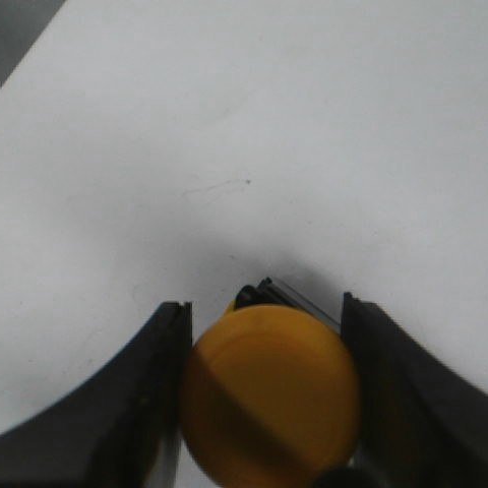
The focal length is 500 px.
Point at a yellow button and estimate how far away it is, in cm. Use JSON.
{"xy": [269, 388], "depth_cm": 10.2}
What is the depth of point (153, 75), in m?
0.18
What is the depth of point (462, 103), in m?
0.18
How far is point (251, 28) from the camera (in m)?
0.18
